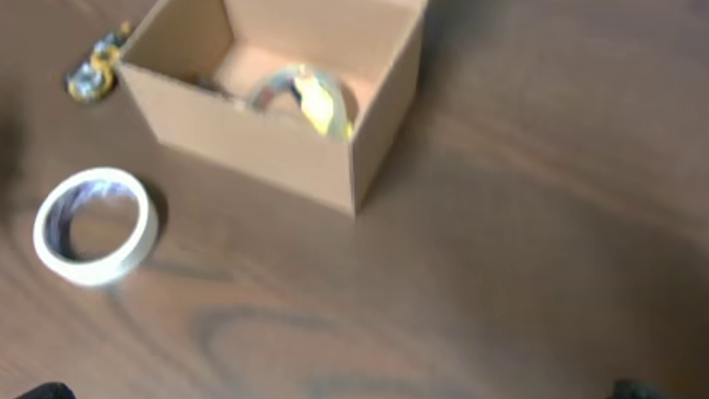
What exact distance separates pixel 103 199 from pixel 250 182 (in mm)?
126

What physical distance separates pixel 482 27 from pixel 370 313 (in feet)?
0.990

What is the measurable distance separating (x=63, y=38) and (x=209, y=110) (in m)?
0.268

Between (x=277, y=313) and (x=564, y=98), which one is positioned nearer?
(x=277, y=313)

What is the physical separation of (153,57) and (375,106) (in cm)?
18.6

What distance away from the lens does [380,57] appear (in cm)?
46.3

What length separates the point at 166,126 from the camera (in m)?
0.435

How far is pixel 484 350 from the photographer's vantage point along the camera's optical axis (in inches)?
14.84

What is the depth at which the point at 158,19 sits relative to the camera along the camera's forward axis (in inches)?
16.22

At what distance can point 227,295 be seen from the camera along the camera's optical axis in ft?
1.318

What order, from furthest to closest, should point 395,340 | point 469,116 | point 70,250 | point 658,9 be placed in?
point 658,9, point 469,116, point 70,250, point 395,340

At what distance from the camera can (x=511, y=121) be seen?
471 mm

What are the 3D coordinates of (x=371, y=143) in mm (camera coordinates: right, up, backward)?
(13, 41, -399)

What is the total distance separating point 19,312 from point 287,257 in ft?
0.695

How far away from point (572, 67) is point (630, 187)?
12.9cm

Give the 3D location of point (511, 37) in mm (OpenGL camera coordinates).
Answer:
(147, 152, -518)

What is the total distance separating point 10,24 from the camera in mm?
552

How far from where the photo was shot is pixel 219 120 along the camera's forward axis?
386mm

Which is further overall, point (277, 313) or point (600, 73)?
point (600, 73)

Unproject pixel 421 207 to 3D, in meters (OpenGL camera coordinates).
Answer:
(0.053, -0.007, -0.434)

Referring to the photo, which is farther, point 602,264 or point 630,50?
point 630,50

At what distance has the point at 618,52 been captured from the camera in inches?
19.88

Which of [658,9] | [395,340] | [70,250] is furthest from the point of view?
[658,9]
